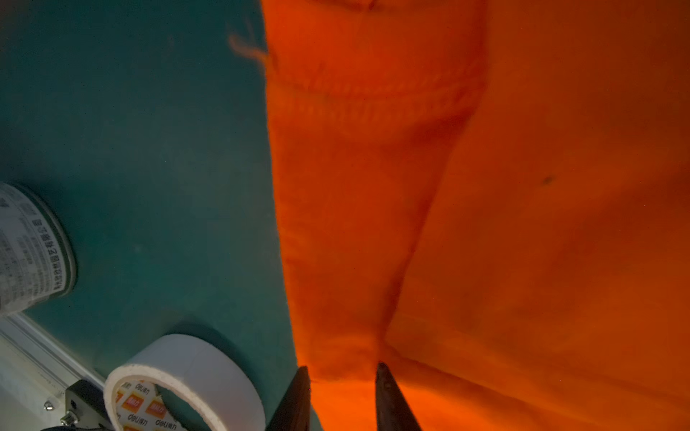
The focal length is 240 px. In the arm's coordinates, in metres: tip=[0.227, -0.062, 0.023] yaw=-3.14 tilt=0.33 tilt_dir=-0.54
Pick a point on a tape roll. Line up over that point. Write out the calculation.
Tape roll: pixel (194, 369)
Where the gripper would land: (347, 340)
Offset right in the image ≈ -0.086 m
Offset up in the image ≈ -0.035 m
Image right, in the arm's axes = (cos(yaw), sin(yaw)) = (cos(-3.14), sin(-3.14)) = (-1.000, -0.002)
Image up, in the arm's axes = (-sin(yaw), cos(yaw)) = (0.002, -1.000)
Move = offset right × image right + offset up × image up = -0.086 × (-1.000, -0.002) + (-0.035) × (0.002, -1.000) = (0.086, 0.035) m
Target = tip + move = (0.227, -0.062) + (0.086, 0.035) = (0.313, -0.027) m
Distance to move = √(0.086² + 0.035²) = 0.093 m
Lined up to begin with (within 0.02 m)? 0.093 ≥ 0.02, so no
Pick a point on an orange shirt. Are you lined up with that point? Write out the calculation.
Orange shirt: pixel (523, 223)
Where the gripper would land: (347, 340)
Offset right in the image ≈ 0.055 m
Offset up in the image ≈ 0.056 m
Image right, in the arm's axes = (cos(yaw), sin(yaw)) = (cos(-3.14), sin(-3.14)) = (-1.000, -0.002)
Image up, in the arm's axes = (-sin(yaw), cos(yaw)) = (0.002, -1.000)
Move = offset right × image right + offset up × image up = 0.055 × (-1.000, -0.002) + 0.056 × (0.002, -1.000) = (-0.055, -0.056) m
Target = tip + move = (0.227, -0.062) + (-0.055, -0.056) = (0.172, -0.118) m
Distance to move = √((-0.055)² + (-0.056)²) = 0.078 m
Lined up (within 0.02 m)? 0.078 ≥ 0.02, so no
